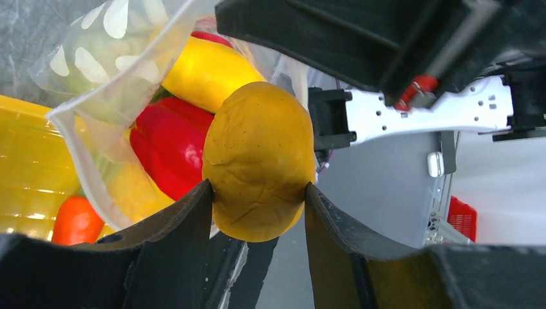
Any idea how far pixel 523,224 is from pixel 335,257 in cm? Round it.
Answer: 222
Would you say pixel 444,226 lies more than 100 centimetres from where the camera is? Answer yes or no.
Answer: no
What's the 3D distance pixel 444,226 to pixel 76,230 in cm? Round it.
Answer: 73
